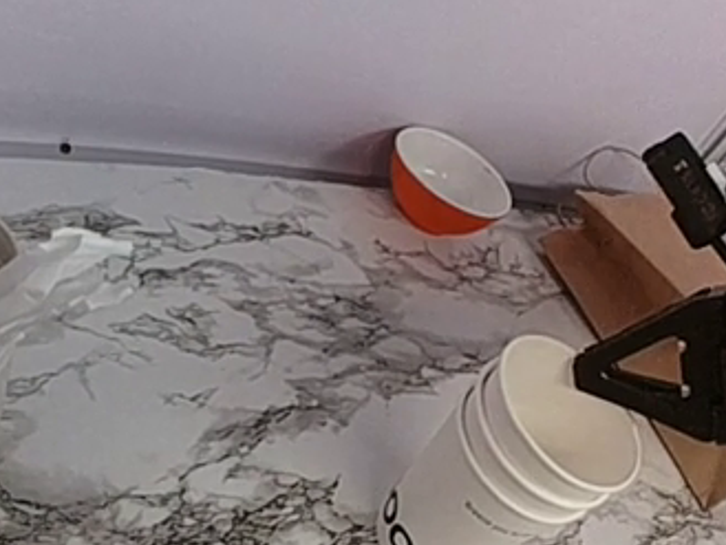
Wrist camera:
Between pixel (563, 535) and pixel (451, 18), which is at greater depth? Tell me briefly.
That would be pixel (451, 18).
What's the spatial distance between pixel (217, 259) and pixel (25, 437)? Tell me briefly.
~20.2 cm
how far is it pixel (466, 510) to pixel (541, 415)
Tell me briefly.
The distance is about 6.2 cm.
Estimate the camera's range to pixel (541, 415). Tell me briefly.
Estimated at 37.0 cm.
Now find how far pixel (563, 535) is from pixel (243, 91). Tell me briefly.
Just about 41.6 cm.
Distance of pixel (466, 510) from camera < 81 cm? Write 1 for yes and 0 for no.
1
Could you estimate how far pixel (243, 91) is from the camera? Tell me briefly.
58.6 cm from the camera.
